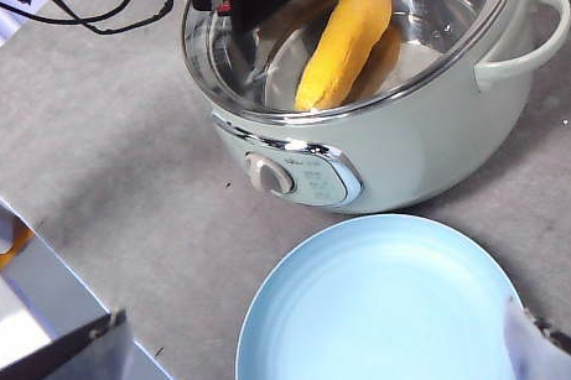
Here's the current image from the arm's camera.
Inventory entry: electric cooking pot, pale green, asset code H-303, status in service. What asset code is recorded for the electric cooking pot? The recorded asset code is H-303.
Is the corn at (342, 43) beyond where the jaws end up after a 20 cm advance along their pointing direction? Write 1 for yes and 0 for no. 1
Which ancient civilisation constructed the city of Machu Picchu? The Inca civilisation
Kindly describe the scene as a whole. A pale electric pot with a control knob stands on a grey surface, and a yellow, elongated item rests inside it. An empty light blue round plate lies in front of the pot. Black cables are visible at the upper left, and parts of what appears to be a gripper show at the lower edges.
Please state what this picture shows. The picture shows a pale green electric pot holding a yellow, elongated object, with a light blue plate in front of it on a grey surface.
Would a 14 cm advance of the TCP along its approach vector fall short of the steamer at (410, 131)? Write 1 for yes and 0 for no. 1
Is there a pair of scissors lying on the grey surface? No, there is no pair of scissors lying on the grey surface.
